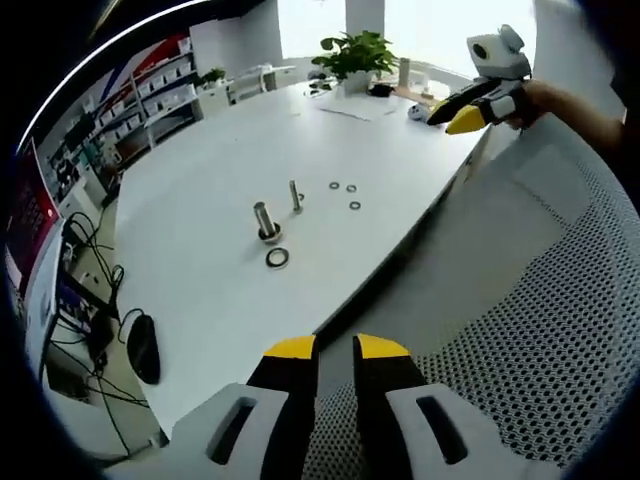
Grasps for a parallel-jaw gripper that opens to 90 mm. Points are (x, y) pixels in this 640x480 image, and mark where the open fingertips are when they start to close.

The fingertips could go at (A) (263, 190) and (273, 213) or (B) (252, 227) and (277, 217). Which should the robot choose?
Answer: B

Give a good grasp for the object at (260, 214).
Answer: [[255, 232], [275, 212]]

